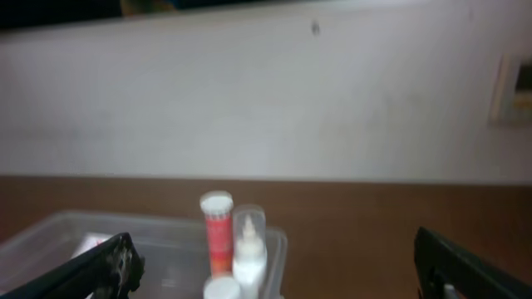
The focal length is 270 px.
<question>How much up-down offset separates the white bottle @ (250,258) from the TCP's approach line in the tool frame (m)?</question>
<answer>0.122 down</answer>
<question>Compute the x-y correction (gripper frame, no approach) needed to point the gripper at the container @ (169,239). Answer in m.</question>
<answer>0.120 to the left / 0.173 down</answer>
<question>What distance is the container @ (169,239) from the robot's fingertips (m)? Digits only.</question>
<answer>0.281</answer>
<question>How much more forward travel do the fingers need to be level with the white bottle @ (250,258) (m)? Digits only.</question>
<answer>0.109</answer>
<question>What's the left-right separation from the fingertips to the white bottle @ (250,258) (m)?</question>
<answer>0.012 to the left</answer>
